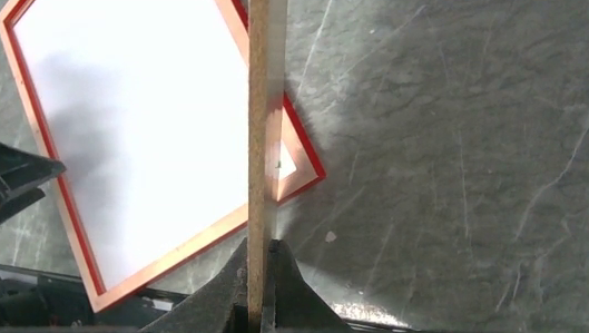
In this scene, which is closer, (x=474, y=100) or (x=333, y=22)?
(x=474, y=100)

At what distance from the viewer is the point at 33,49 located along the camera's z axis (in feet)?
2.146

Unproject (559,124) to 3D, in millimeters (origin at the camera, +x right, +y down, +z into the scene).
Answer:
(189, -30, 349)

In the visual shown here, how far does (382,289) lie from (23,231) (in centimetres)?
52.3

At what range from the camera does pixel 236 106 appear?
19.17 inches

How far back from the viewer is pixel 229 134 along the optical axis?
49.1cm

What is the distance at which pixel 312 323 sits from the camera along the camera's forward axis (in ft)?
0.269

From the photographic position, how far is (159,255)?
0.538 m

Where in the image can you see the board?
(259, 88)

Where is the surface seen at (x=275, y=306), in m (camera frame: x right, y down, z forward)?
(-0.004, 0.027, 0.090)

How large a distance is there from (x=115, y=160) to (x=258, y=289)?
52.1 cm

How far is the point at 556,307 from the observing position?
1.139 feet

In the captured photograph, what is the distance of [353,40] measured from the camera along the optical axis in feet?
1.401

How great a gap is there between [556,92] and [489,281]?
0.147 meters

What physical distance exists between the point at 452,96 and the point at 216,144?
9.30 inches

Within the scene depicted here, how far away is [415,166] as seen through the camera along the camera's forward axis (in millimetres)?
398

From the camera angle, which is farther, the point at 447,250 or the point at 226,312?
the point at 447,250
